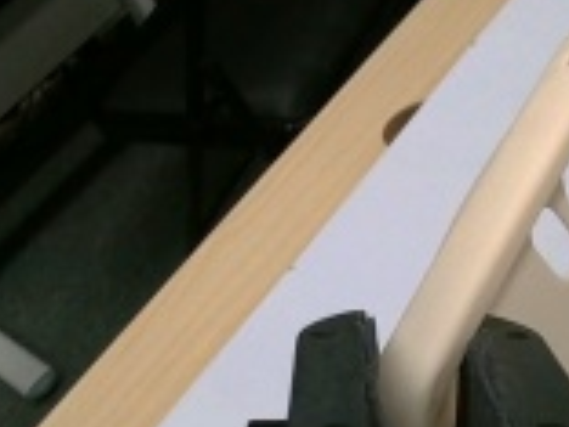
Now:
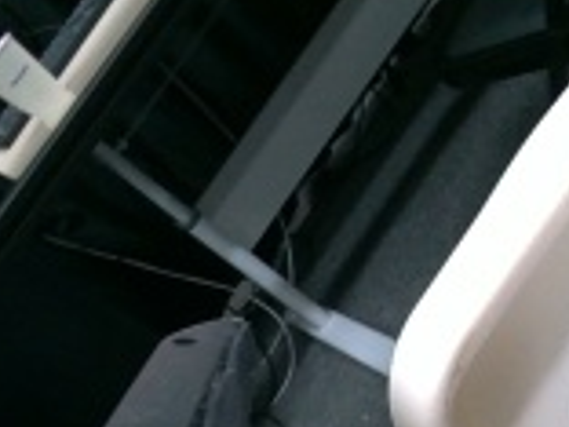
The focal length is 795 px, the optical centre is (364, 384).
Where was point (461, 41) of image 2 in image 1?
[116, 98]
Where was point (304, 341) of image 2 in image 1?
out of view
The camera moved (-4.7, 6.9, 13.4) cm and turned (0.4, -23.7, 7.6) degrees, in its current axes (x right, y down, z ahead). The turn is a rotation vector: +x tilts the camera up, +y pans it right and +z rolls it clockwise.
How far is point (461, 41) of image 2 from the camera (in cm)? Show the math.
Same point in image 1: (116, 98)
Lens distortion: small
Corrected for the turn = (116, 98) rotated by (-0.4, 23.7, -7.6) degrees = (419, 130)
Shift in y = 130 − 41 = 89 px
Pixels from centre = 130 − 384 = -254 px
Depth = (focal length × move down − pixels from centre × move ahead) ÷ shift = (795 × 6.9 − (-254) × 13.4) ÷ 89 = (5485.5 − (-3403.6)) ÷ 89 = 8889.1 ÷ 89 = 99.9 cm
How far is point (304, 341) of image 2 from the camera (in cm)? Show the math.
Same point in image 1: out of view, so can't triangulate
Depth by eye ≈ 174.5 cm
